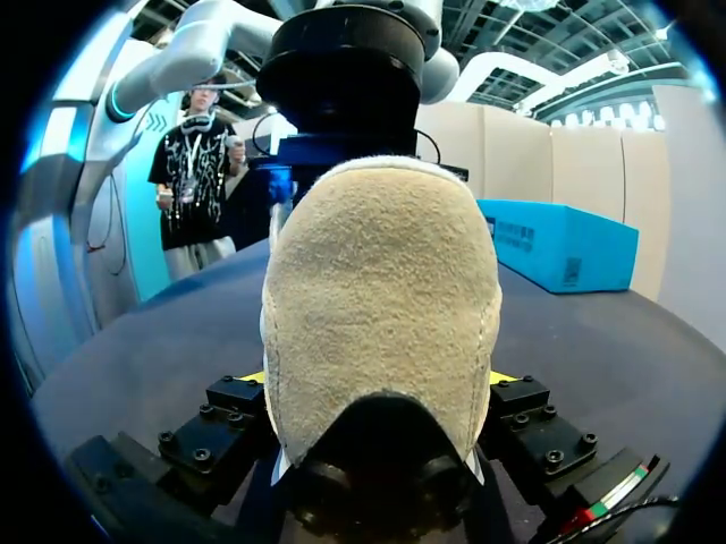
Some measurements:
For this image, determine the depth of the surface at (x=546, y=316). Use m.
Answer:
0.239 meters
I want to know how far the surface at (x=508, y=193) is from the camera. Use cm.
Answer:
182.1 centimeters
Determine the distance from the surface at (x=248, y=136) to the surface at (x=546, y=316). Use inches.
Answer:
110.4 inches
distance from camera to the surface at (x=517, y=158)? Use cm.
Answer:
170.8 centimeters
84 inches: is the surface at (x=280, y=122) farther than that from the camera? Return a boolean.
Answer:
false
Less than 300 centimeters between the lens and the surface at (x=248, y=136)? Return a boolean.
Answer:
true
